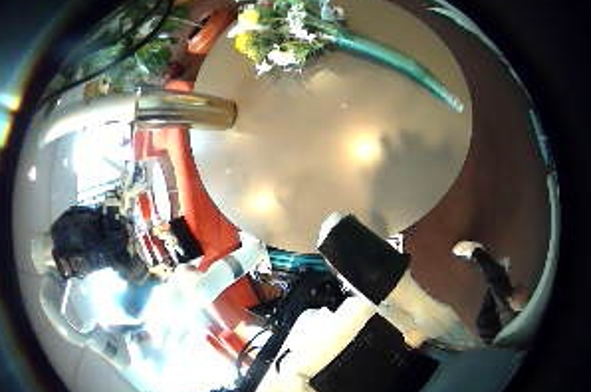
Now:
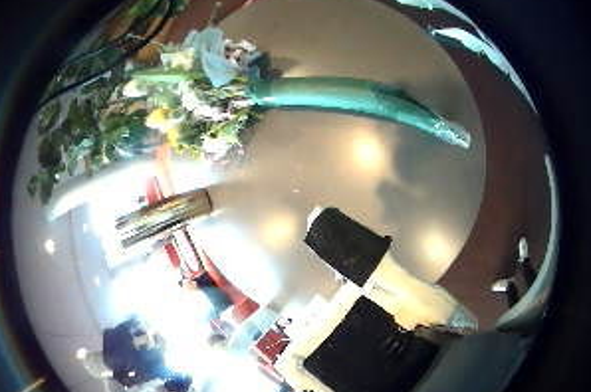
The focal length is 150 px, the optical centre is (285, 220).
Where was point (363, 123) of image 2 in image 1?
[401, 81]
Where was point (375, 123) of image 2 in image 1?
[409, 82]
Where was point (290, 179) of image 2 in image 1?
[340, 96]
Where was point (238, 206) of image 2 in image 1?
[273, 116]
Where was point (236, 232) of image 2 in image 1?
[258, 143]
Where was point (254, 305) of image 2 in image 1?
hidden
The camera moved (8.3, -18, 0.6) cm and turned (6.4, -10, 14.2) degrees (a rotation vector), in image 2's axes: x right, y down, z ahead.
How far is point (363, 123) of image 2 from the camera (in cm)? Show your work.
In image 1: (401, 81)
Lens distortion: too large to triangulate
Estimated depth ≈ 14.7 cm
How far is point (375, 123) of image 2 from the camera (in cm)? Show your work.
In image 1: (409, 82)
Lens distortion: too large to triangulate
Estimated depth ≈ 13.9 cm
